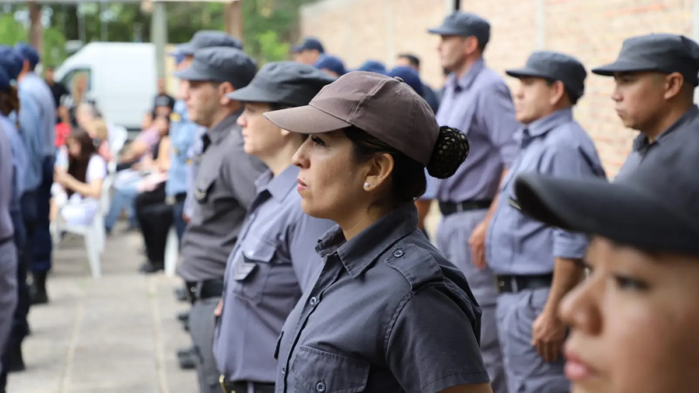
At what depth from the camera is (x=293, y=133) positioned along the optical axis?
10.5ft

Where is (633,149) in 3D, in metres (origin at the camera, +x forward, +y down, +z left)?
(3.70, -0.20, -1.21)

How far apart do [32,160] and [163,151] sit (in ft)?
8.89

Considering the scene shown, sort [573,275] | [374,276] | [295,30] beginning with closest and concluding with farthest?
[374,276]
[573,275]
[295,30]

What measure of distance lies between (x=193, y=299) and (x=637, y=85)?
2.26m

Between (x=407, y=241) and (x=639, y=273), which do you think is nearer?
(x=639, y=273)

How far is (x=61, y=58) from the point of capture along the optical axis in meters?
23.5

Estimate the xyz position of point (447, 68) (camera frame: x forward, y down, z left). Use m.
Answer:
(5.54, -0.82, -0.63)

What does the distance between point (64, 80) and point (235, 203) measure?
54.0 ft

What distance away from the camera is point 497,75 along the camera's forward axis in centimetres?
530

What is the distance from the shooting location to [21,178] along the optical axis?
6871 mm

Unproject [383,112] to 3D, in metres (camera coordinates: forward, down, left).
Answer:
(2.09, -0.20, -0.08)

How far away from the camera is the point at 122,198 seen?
37.1 ft

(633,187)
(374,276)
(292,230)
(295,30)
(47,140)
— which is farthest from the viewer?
(295,30)

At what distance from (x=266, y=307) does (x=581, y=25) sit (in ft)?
14.7

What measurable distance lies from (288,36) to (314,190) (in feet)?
77.5

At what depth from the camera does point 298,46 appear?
8672 mm

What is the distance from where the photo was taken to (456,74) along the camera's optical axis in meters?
5.51

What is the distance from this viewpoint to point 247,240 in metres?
3.08

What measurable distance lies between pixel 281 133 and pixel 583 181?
2.37 meters

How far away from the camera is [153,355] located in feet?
22.1

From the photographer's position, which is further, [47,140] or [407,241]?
[47,140]

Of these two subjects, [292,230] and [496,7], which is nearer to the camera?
[292,230]
